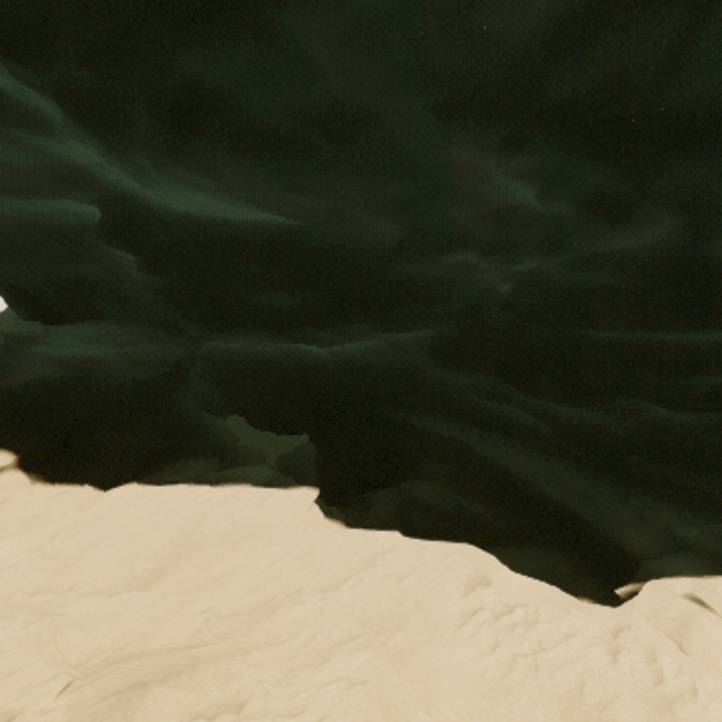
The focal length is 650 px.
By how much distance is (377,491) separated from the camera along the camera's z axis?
14116mm

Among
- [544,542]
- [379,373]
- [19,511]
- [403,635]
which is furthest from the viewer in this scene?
[379,373]

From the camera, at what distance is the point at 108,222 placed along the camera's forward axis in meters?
10.4

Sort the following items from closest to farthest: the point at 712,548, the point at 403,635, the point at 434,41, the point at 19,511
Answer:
the point at 403,635 < the point at 434,41 < the point at 19,511 < the point at 712,548

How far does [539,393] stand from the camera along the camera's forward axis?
12031mm

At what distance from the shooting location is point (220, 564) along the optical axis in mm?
6096

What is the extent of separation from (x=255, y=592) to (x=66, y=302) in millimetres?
11132

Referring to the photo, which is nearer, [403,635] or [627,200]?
[403,635]

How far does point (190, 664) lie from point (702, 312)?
7425 mm

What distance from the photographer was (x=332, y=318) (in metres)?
11.0

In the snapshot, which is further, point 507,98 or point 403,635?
point 507,98

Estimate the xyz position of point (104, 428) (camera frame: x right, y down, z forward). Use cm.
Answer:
(-363, 95, 876)

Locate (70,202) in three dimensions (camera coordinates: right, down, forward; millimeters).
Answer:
(-5119, -2779, 10805)

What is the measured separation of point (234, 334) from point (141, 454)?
12.5 feet

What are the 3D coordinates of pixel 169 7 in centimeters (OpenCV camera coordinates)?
(-180, -330, 587)

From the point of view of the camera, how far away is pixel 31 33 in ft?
20.8

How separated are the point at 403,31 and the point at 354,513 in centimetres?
955

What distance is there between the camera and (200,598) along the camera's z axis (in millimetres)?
5406

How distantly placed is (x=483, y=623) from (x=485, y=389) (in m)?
9.14

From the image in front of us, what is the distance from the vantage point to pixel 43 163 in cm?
925

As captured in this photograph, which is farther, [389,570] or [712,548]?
[712,548]

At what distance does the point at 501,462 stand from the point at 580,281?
13.0 feet

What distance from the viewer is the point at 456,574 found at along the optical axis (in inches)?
212
